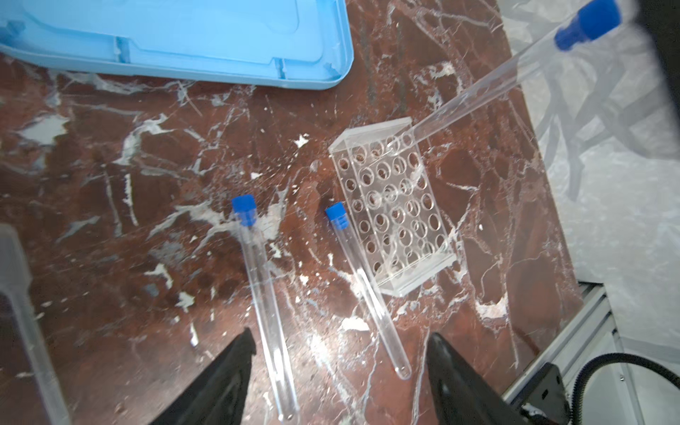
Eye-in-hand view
(1) How far apart, point to point, are the spot at pixel (401, 106) and the tall tube at (478, 92)?
Solution: ~11.8 centimetres
(2) Can you tell me whether the spot at pixel (561, 120) or the tall tube at (478, 92) is closer to the camera?
Solution: The tall tube at (478, 92)
(3) Give me the depth of the spot at pixel (306, 300).
Solution: ~19.4 centimetres
(4) The rack at (393, 210) and the spot at pixel (595, 108): which of them is farther from the lens?
Solution: The spot at pixel (595, 108)
(5) how much farther is the spot at pixel (551, 350) compared to the spot at pixel (401, 106)
Solution: ~6.3 centimetres
(6) Which is farther out, the spot at pixel (506, 214) or the spot at pixel (248, 44)?
Solution: The spot at pixel (506, 214)
